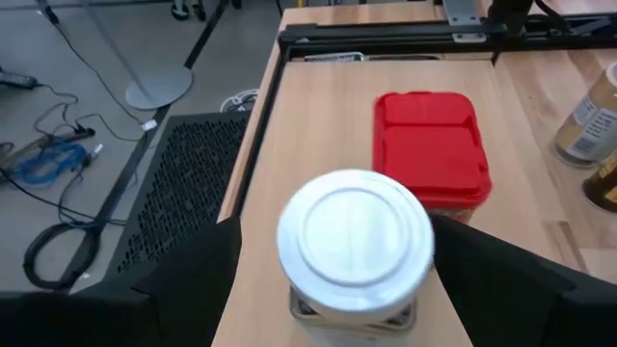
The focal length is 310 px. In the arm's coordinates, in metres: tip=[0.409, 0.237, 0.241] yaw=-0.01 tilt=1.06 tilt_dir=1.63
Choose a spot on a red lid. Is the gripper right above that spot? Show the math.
Red lid: at (429, 154)
Going straight down, the gripper lands at: (339, 231)
Offset right in the image ≈ 0.041 m
Offset up in the image ≈ 0.037 m
Image right, in the arm's axes = (cos(yaw), sin(yaw)) = (cos(-0.01), sin(-0.01)) = (1.000, -0.010)
Image up, in the arm's axes = (-sin(yaw), cos(yaw)) = (0.010, 1.000)
Move = offset right × image right + offset up × image up = 0.041 × (1.000, -0.010) + 0.037 × (0.010, 1.000) = (0.041, 0.037) m
Target = tip + move = (0.409, 0.237) + (0.041, 0.037) = (0.450, 0.274) m
Distance to move = √(0.041² + 0.037²) = 0.055 m
Lined up (within 0.02 m)? 0.055 ≥ 0.02, so no
